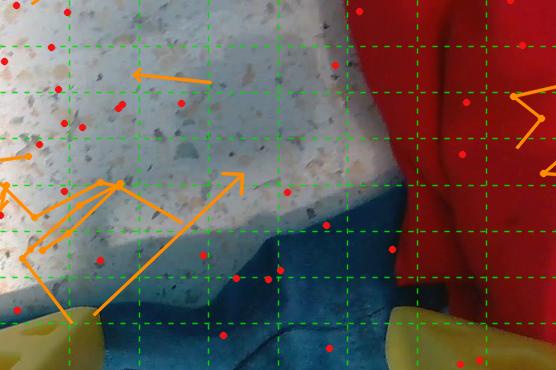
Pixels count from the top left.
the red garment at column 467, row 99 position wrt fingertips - 37 mm right / 51 mm up / 2 mm forward
